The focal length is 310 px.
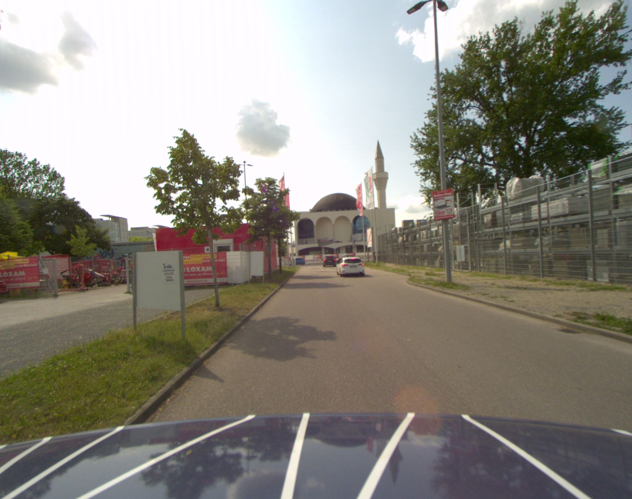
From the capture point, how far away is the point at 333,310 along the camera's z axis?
951cm

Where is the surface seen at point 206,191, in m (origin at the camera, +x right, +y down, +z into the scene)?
(-2.70, -1.43, 7.58)

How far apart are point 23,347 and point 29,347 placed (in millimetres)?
232

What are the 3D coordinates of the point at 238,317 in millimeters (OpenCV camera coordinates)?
(-2068, 1799, 8098)

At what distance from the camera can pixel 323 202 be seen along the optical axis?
3011 inches

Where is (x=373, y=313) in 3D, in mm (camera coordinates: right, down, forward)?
(1624, 1818, 8774)

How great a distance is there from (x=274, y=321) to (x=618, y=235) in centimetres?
1160

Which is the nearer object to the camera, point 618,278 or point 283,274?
point 618,278

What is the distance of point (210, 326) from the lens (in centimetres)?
690

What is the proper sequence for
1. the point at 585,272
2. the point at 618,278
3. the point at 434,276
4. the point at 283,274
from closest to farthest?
1. the point at 618,278
2. the point at 585,272
3. the point at 434,276
4. the point at 283,274

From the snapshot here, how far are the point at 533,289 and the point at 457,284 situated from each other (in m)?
3.04

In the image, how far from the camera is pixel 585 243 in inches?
480

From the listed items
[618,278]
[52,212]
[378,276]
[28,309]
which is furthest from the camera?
[52,212]

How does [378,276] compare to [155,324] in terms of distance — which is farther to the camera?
[378,276]

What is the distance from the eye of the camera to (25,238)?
20615 mm

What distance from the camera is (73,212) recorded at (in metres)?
40.4

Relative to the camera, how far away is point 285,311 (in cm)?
961

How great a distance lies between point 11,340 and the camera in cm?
691

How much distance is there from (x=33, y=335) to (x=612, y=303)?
14515 mm

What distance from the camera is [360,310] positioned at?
932cm

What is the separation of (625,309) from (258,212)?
16910 millimetres

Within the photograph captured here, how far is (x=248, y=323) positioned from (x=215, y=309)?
4.24 feet
